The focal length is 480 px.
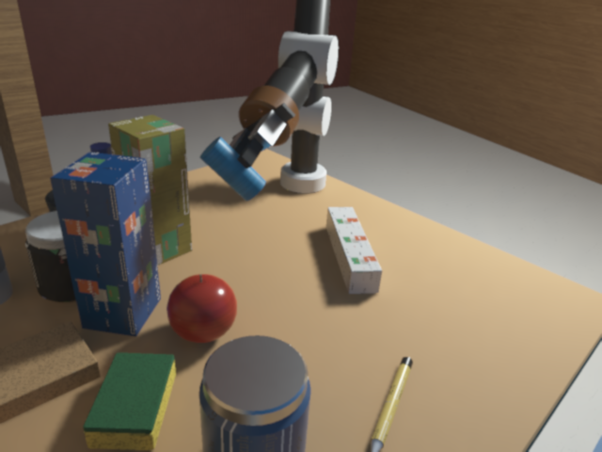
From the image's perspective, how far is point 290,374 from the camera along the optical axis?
375 mm

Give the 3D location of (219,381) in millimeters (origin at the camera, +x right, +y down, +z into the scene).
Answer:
(-61, 117, 365)

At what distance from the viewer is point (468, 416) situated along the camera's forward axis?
49.6cm

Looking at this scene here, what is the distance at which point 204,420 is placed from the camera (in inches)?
14.55

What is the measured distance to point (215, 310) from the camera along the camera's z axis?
20.87 inches

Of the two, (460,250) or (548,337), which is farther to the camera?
(460,250)

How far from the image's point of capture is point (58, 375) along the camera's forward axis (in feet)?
1.582

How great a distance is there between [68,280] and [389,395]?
1.324 ft

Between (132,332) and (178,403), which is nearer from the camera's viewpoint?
(178,403)

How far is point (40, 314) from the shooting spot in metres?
0.593

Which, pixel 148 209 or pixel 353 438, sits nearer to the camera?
pixel 353 438

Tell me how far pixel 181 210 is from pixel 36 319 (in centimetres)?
22.6

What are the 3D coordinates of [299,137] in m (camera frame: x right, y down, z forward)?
(-0.003, -0.164, 0.894)

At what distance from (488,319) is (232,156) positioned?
1.279 feet

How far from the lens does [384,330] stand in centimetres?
60.4

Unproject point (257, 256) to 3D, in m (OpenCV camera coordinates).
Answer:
(-0.066, 0.046, 0.732)

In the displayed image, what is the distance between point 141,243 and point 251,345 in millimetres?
219

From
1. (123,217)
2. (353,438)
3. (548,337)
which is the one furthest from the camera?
(548,337)

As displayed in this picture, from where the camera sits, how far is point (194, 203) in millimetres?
869

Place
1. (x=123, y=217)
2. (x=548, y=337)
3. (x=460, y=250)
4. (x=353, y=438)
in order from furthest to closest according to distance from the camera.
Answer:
(x=460, y=250), (x=548, y=337), (x=123, y=217), (x=353, y=438)

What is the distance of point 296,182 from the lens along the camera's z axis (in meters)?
0.917

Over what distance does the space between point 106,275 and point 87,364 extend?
0.094 metres

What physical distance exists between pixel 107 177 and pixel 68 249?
3.84 inches
